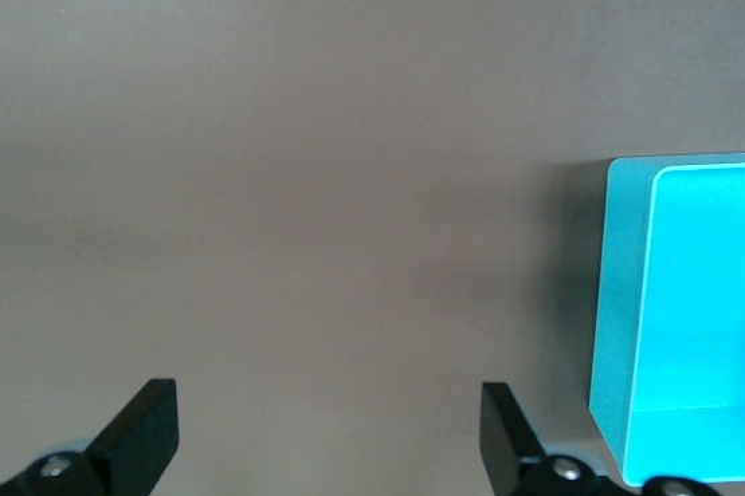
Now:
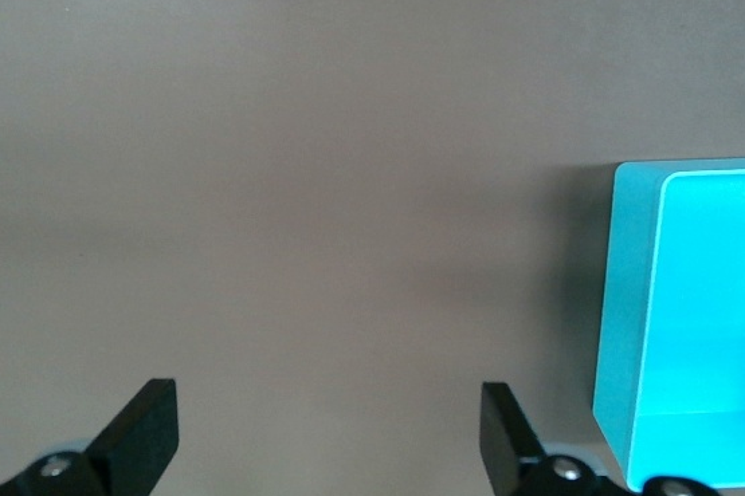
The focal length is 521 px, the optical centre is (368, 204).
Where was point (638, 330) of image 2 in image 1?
[632, 326]
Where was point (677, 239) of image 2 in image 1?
[671, 235]
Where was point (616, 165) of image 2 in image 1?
[609, 161]
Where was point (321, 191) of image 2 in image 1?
[316, 190]
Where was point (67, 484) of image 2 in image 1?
on the gripper
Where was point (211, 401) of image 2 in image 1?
[209, 401]
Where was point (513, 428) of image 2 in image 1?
on the gripper
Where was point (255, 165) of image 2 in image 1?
[250, 165]
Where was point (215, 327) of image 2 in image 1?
[212, 327]
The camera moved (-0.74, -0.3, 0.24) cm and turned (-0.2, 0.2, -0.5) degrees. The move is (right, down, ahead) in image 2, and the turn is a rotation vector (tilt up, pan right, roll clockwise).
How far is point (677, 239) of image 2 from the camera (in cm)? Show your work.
Match in image 1: (671, 235)
Lens distortion: small
With the camera's turn undone = (671, 235) rotated by (0.2, -0.2, 0.5) degrees = (668, 236)
Disparity in x = 668 - 677 = -9 px, too small to triangulate
Estimated depth ~ 54.6 cm
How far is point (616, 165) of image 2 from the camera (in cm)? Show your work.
Match in image 1: (609, 161)
Lens distortion: small
With the camera's turn undone = (609, 161) rotated by (0.2, -0.2, 0.5) degrees = (607, 161)
Disparity in x = 607 - 616 = -9 px, too small to triangulate
Estimated depth ~ 52.6 cm
